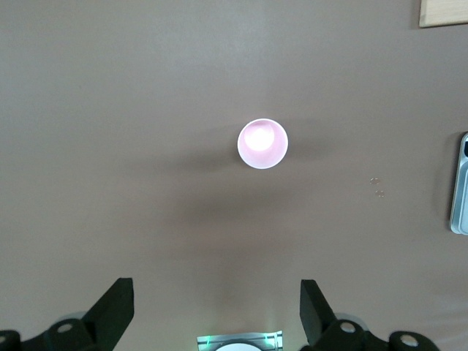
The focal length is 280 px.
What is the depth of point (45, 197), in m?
0.536
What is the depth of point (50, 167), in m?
0.519
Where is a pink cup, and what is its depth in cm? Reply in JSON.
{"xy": [262, 144], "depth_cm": 50.9}
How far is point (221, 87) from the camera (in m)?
0.482
